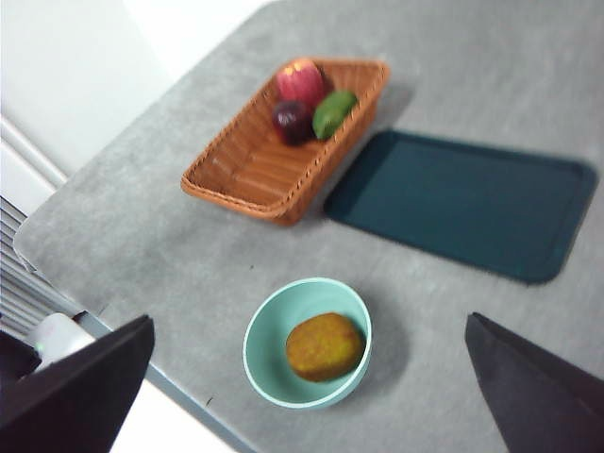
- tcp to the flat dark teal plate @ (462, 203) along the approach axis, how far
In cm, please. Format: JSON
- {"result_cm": 34.3}
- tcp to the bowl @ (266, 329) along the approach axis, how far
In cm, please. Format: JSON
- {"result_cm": 24.0}
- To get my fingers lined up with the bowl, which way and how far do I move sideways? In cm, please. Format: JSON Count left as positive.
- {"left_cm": 4.2}
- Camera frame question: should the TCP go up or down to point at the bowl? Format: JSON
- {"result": "down"}
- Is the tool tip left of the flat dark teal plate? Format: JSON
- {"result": true}
